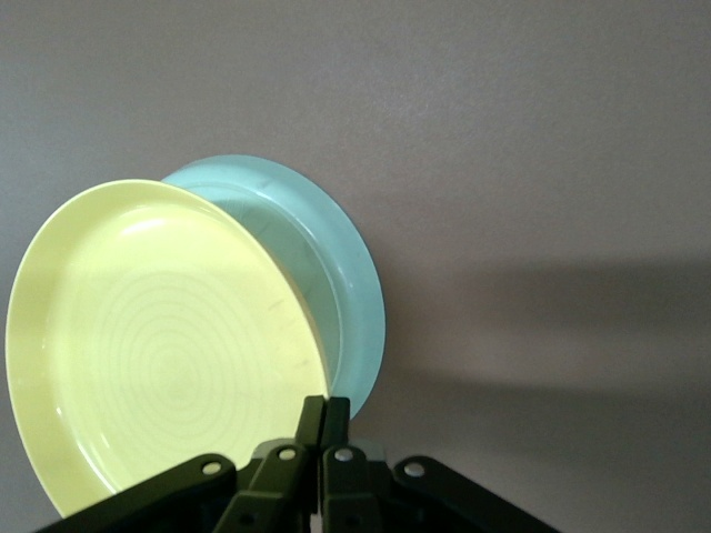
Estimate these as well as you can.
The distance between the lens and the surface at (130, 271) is 205 mm.
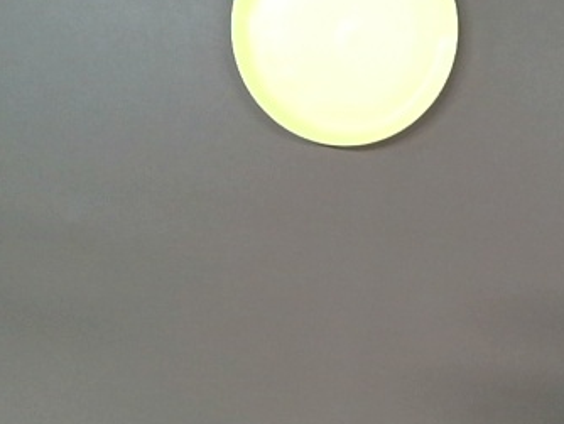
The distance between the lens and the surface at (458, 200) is 557 mm.
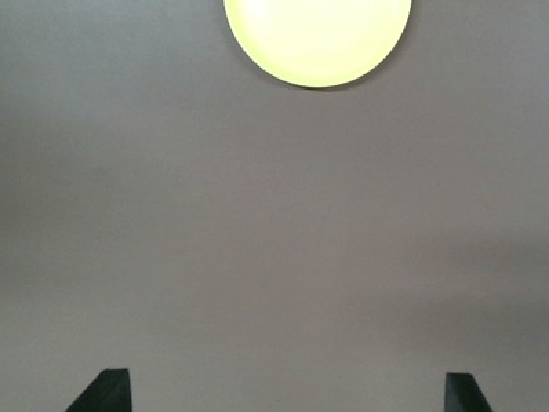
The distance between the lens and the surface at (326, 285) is 596 mm.
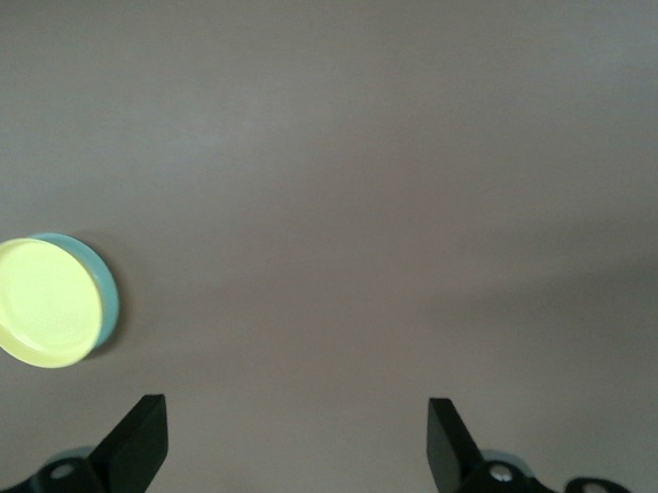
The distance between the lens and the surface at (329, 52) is 524 mm.
